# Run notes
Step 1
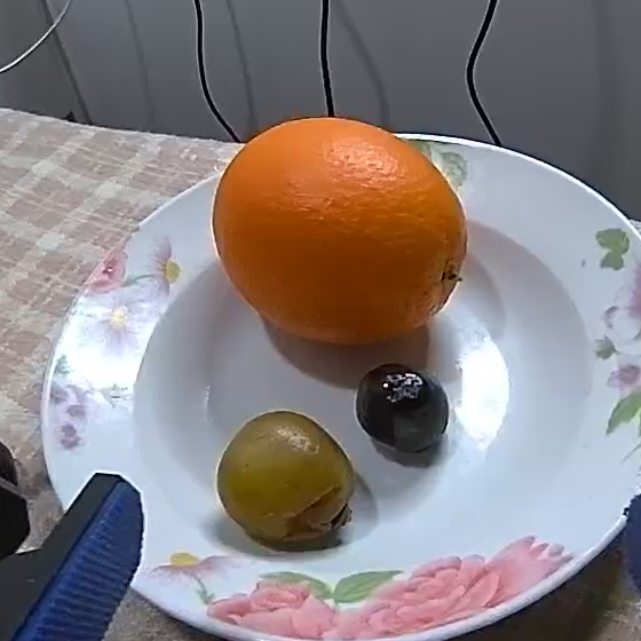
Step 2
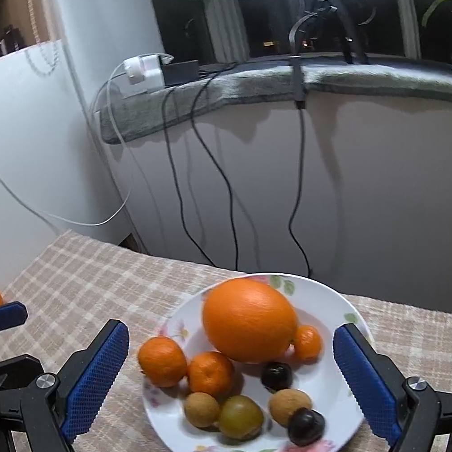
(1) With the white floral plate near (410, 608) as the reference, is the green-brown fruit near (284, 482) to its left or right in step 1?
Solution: left
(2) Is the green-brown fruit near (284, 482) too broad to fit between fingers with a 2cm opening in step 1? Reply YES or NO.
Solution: YES
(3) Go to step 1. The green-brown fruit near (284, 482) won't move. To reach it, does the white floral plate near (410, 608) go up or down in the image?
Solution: up
